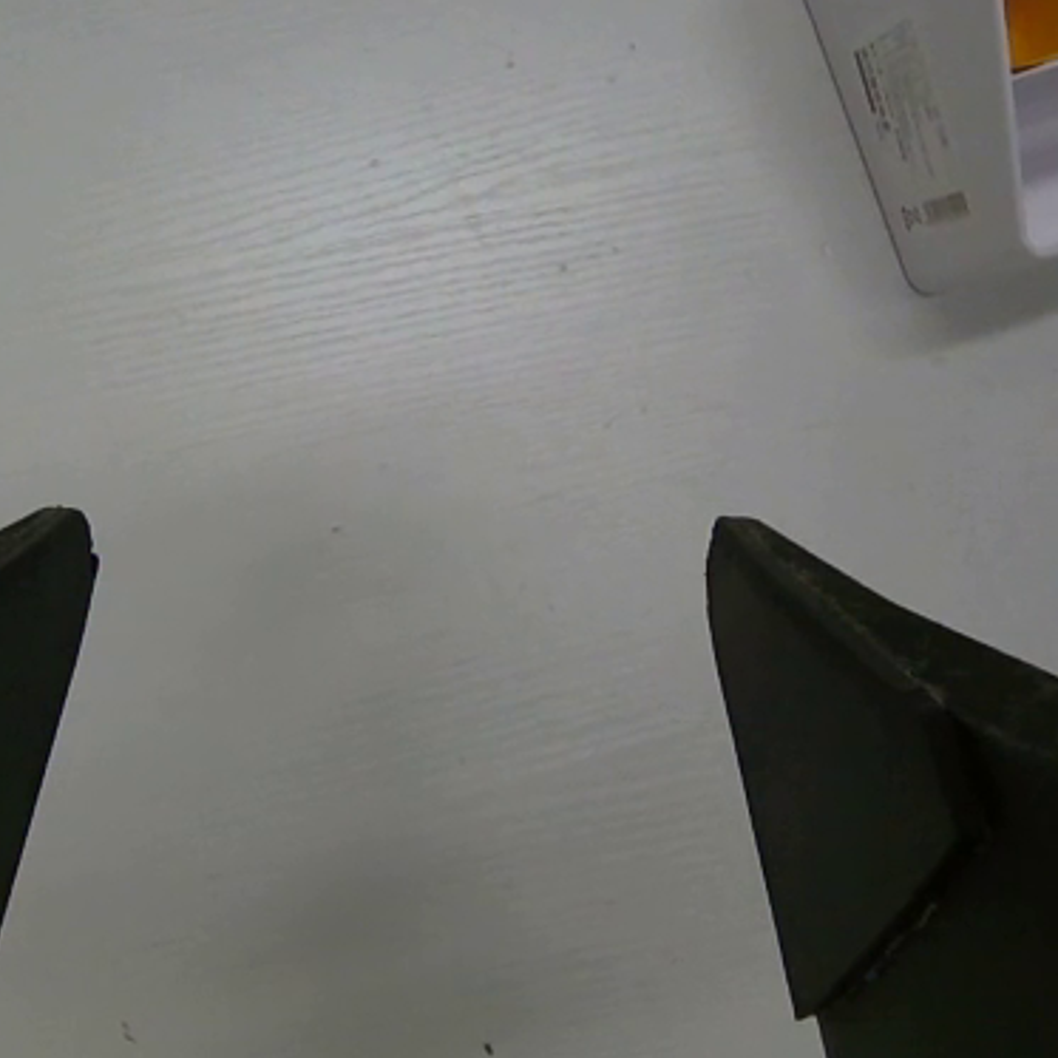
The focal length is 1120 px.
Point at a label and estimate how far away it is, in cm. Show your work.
Pixel: (892, 63)
Edges: (879, 34), (935, 228)
Size in pixels = sqrt((935 - 879)**2 + (228 - 34)**2) = 202 px
Physical size ~ 6.3 cm
Distance = focal length * physical size / size in pixels = 1120 * 6.3 / 202 = 34.9 cm
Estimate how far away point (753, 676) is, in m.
0.127
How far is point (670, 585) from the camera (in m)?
0.373
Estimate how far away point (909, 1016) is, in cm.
8.6
